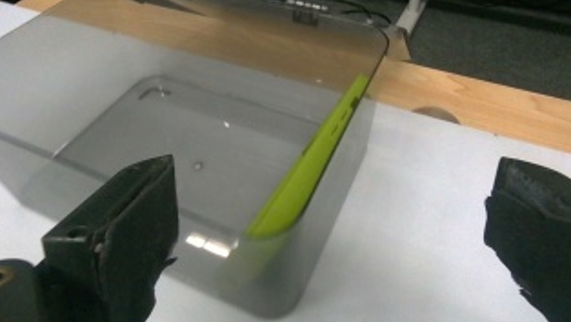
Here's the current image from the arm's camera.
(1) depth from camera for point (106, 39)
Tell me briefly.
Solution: Point (106, 39) has a depth from the camera of 12.8 in.
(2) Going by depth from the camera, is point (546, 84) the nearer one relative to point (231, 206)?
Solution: no
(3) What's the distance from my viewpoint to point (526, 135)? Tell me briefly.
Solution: Along the camera's viewing axis, point (526, 135) is 13.6 in out.
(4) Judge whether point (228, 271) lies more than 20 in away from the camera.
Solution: no
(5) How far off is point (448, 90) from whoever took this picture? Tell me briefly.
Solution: Relative to the camera, point (448, 90) sits at a depth of 15.3 in.
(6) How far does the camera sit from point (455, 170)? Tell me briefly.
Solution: Seen from the camera, point (455, 170) lies at a depth of 11.7 in.
